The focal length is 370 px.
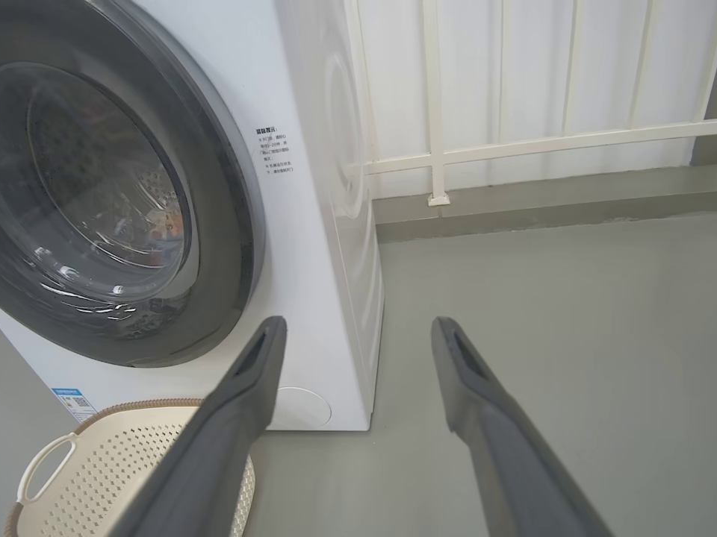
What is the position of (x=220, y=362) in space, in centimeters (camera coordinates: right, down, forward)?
(-20.1, 13.7, 52.7)

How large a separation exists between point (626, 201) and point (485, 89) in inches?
20.50

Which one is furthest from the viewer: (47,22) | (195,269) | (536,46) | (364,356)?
(536,46)

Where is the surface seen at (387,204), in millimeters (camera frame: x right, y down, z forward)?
(97, -216, 1250)

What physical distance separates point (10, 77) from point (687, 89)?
1437mm

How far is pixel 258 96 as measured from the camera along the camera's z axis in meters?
0.335

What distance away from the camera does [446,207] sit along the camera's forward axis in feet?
3.904

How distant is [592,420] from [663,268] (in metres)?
0.524

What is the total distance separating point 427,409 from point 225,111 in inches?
21.02

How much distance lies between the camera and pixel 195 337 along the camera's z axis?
454mm

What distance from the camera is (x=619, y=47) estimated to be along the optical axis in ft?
3.155

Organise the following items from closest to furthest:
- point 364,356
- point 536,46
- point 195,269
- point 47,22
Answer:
point 47,22, point 195,269, point 364,356, point 536,46

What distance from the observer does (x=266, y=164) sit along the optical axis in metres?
0.368

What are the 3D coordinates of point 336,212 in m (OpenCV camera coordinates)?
(-0.027, -0.068, 0.441)

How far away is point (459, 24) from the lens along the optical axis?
37.95 inches

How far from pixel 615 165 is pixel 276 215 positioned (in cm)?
121.3

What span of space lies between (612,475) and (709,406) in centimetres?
20.6

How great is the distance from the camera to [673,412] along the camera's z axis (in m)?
0.539

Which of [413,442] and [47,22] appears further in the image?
[413,442]

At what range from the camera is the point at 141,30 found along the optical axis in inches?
11.44

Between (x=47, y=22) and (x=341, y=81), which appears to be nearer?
(x=47, y=22)

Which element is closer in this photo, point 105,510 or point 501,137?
point 105,510

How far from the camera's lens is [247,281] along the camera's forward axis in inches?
15.80
